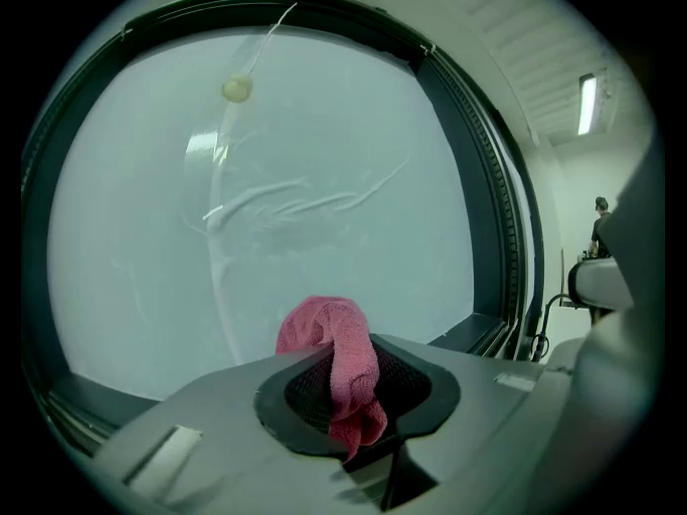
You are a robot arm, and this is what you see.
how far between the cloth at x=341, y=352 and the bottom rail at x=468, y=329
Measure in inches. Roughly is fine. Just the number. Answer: 10
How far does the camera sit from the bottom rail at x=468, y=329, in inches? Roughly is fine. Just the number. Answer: 8
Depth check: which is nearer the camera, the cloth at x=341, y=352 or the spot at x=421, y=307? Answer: cloth at x=341, y=352
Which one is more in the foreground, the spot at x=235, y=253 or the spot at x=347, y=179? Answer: spot at x=235, y=253
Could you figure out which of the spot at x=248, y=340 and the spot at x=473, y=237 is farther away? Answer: spot at x=473, y=237
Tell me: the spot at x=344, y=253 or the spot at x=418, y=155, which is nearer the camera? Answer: spot at x=344, y=253
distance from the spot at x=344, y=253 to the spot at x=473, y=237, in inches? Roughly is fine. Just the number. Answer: 11
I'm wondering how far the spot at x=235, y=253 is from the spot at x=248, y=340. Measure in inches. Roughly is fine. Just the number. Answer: 3
